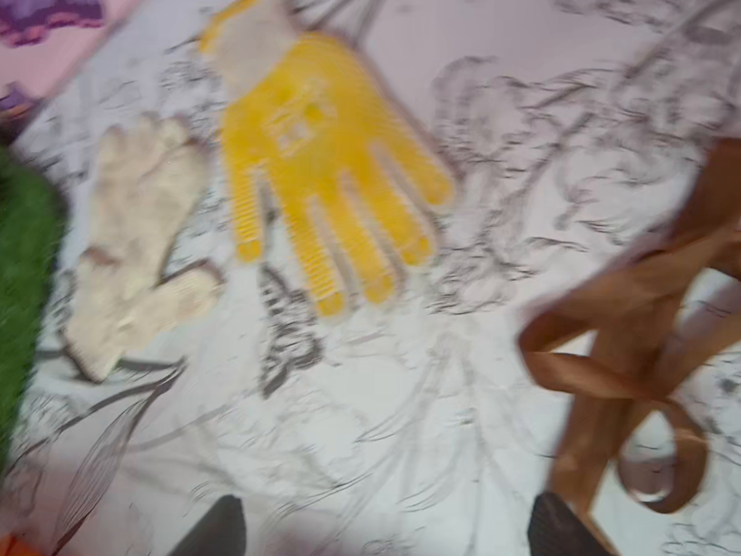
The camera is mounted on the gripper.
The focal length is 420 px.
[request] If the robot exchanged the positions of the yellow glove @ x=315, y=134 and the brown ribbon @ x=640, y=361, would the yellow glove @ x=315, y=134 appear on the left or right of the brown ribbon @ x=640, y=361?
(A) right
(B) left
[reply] A
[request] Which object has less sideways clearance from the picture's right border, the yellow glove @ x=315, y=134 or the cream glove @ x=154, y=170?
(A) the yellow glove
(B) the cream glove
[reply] A
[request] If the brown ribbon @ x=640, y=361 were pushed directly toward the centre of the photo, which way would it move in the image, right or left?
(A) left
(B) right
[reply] A
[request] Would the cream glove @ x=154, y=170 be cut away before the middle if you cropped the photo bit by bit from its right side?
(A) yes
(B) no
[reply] B
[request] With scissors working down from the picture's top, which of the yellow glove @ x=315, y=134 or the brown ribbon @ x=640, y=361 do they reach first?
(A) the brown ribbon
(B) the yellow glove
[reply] B
